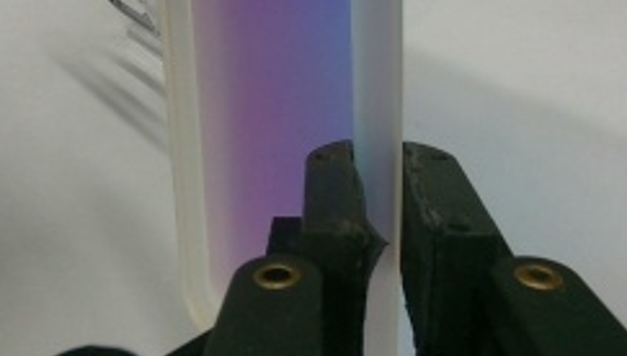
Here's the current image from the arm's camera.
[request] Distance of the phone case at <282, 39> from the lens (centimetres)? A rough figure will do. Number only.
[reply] 11
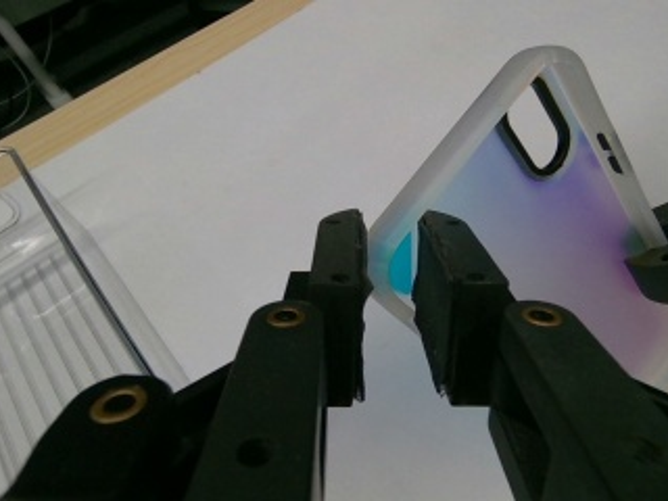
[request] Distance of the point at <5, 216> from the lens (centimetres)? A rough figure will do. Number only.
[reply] 34
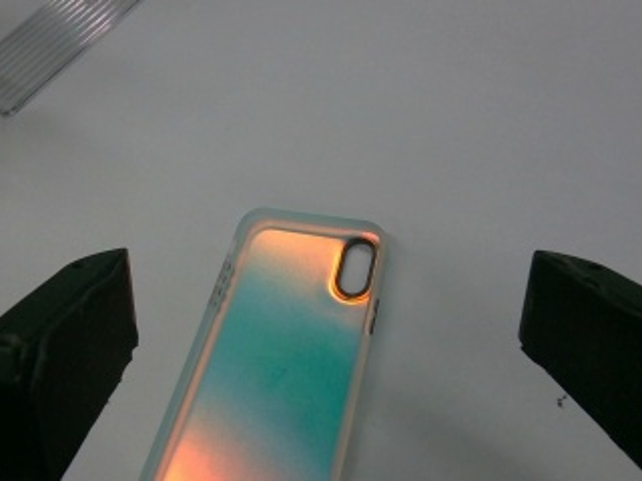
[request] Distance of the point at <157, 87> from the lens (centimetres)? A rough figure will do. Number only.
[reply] 29
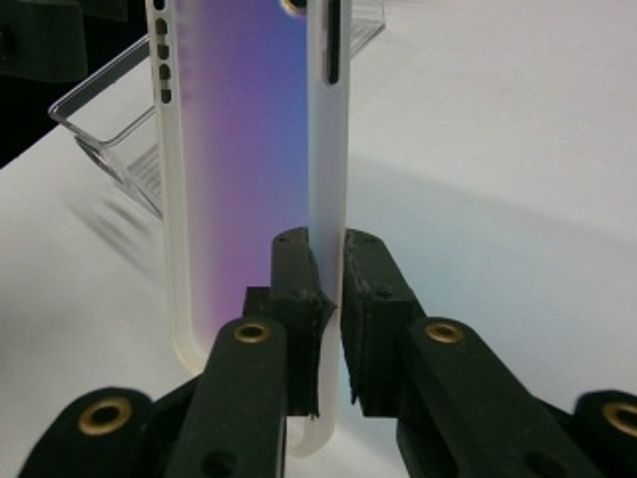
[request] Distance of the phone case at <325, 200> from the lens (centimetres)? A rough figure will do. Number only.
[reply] 8
